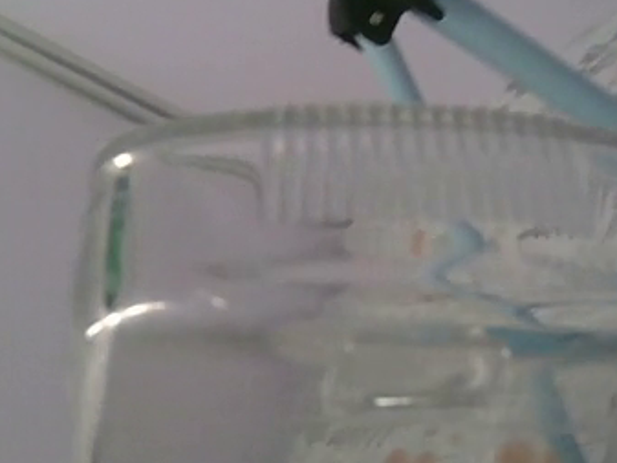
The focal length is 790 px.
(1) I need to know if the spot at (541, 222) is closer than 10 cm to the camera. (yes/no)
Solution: yes
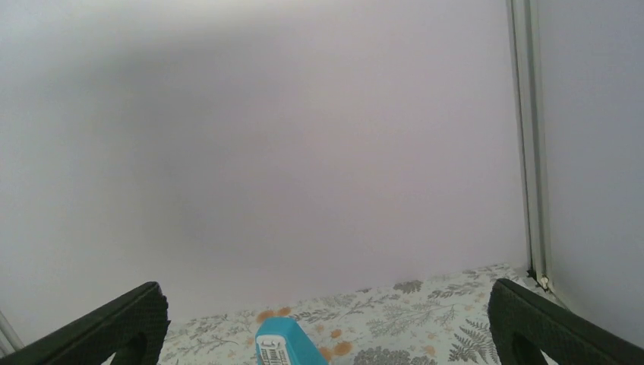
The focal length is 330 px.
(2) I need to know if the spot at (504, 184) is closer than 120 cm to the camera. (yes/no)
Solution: yes
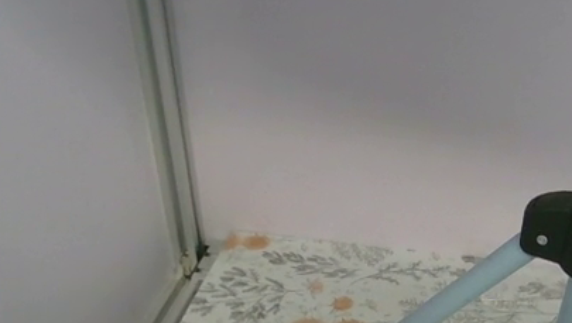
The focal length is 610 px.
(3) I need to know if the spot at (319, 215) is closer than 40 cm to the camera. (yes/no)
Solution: no
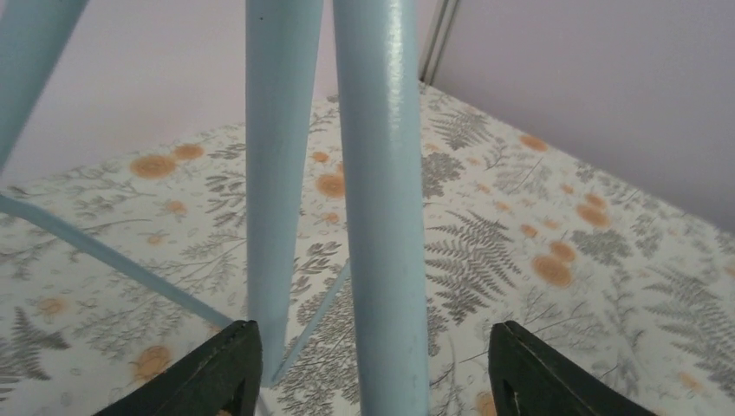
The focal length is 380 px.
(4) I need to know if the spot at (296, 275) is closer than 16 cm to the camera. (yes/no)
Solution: no
